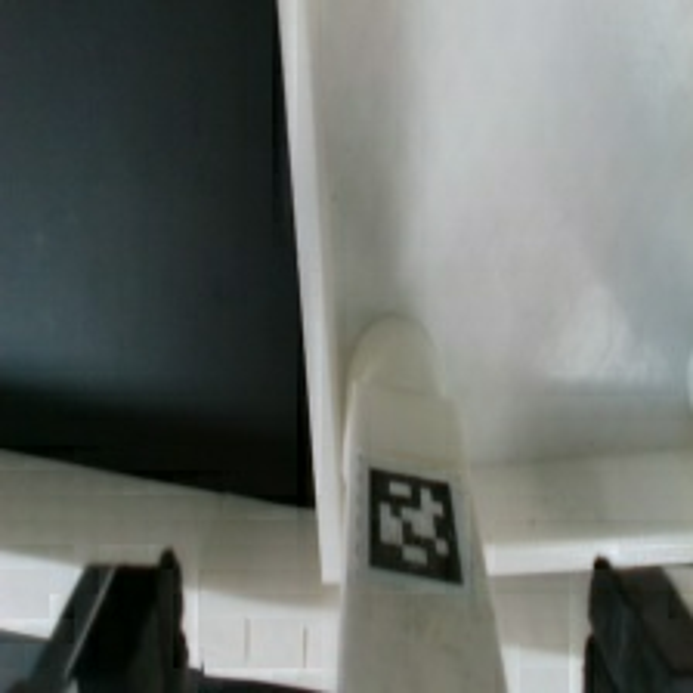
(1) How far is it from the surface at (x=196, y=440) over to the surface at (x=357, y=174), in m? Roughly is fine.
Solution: 0.08
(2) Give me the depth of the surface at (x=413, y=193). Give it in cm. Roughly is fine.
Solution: 16
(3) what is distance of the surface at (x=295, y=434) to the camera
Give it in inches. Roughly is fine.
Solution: 7
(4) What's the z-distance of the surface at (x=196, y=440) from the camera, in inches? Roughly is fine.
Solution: 7
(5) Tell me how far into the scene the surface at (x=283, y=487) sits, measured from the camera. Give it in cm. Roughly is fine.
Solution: 19
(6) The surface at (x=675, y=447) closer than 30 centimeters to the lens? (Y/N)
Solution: Y
